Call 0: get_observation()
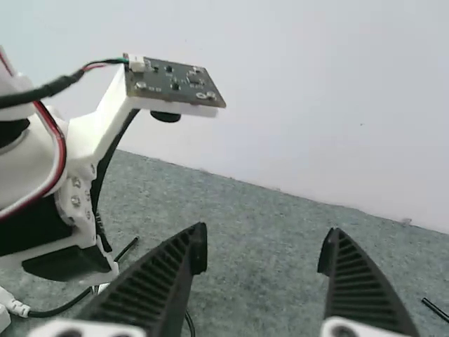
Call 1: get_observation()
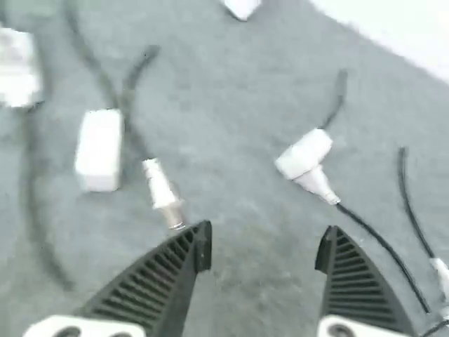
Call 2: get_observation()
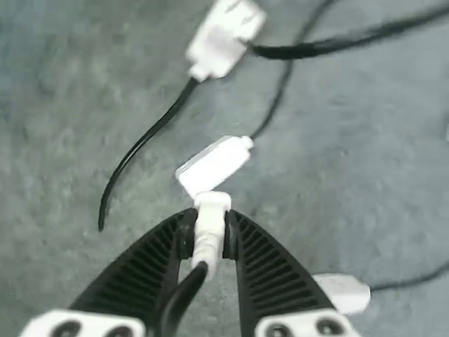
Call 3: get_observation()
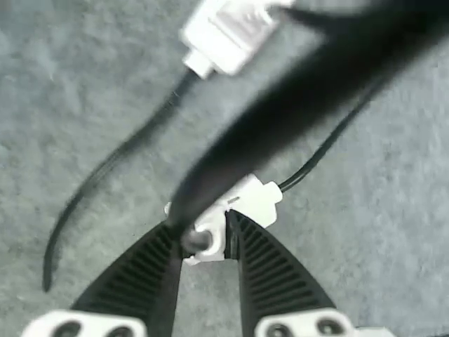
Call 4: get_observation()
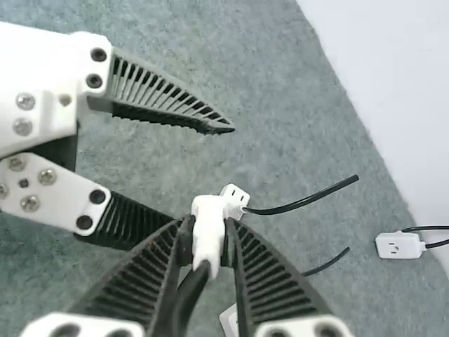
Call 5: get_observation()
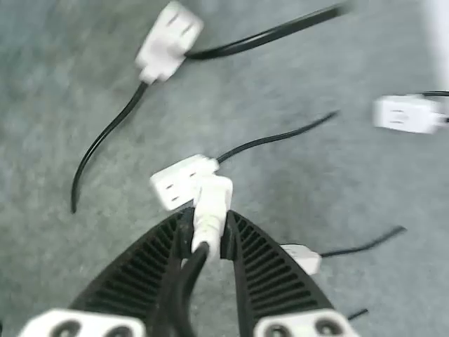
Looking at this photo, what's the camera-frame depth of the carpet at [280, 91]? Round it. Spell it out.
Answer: Twelve inches
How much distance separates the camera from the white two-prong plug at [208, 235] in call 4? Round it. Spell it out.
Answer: Four inches
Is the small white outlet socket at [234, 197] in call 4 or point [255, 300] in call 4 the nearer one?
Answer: Point [255, 300] in call 4
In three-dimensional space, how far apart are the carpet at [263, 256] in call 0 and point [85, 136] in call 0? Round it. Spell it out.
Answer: Eleven inches
